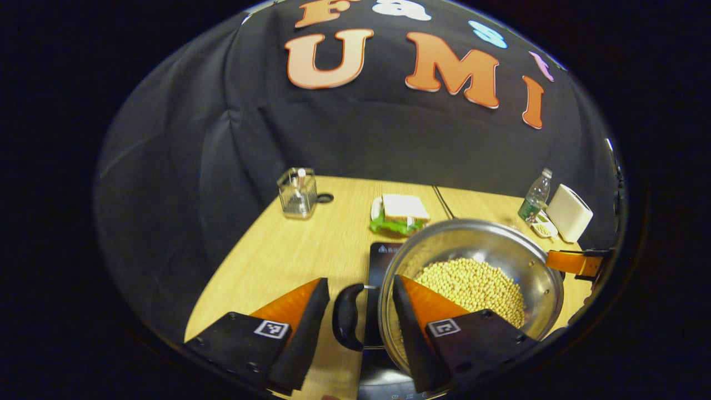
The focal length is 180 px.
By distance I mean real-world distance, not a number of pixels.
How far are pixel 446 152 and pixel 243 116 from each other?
0.762m

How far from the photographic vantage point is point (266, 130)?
0.596m

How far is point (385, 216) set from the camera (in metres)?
0.389

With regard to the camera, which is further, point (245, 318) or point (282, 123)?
point (282, 123)

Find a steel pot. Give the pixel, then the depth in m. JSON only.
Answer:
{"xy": [461, 239], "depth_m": 0.224}

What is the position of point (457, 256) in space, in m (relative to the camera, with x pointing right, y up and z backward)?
(0.155, -0.095, -0.227)

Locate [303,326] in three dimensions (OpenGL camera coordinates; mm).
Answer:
(-29, -77, -71)

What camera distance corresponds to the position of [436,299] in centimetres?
9.5

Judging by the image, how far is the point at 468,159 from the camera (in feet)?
1.753

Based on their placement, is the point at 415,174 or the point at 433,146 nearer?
the point at 433,146

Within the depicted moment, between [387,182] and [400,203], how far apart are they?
222 millimetres

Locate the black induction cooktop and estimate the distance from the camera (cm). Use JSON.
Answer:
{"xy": [382, 253], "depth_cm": 28.5}

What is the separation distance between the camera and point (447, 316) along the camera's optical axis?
71 mm

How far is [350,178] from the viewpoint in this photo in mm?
659

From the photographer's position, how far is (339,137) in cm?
57.1

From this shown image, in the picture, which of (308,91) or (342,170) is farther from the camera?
(342,170)

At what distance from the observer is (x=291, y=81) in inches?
17.98

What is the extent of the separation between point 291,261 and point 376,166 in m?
0.454

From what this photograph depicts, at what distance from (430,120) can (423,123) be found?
0.090 ft
